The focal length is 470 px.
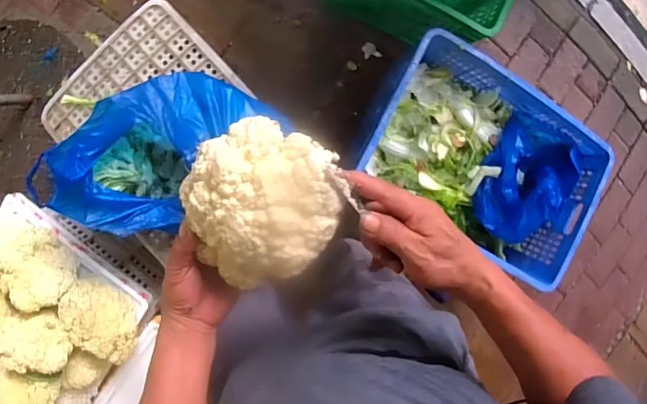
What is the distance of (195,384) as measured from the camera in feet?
1.477

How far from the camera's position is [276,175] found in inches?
15.26

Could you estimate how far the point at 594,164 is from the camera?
108.7 cm

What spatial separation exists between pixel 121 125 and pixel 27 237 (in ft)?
1.330

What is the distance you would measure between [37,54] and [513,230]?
150.0cm

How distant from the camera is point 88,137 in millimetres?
739

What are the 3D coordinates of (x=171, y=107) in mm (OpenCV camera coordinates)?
(-264, -166, 774)

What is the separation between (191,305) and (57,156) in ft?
1.480

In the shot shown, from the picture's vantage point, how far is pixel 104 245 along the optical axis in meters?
1.113

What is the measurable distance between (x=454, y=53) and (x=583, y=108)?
0.700 metres

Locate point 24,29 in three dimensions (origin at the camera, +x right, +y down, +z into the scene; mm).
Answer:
(-956, -571, 1211)

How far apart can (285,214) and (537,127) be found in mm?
1025

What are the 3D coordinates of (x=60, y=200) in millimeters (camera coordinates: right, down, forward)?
(-481, -6, 761)

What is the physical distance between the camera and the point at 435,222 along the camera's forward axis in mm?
398

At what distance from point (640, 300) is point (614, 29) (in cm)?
102.0

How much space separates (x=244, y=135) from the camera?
0.399 m

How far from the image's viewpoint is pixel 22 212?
0.932 m

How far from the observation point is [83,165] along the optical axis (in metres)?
0.753
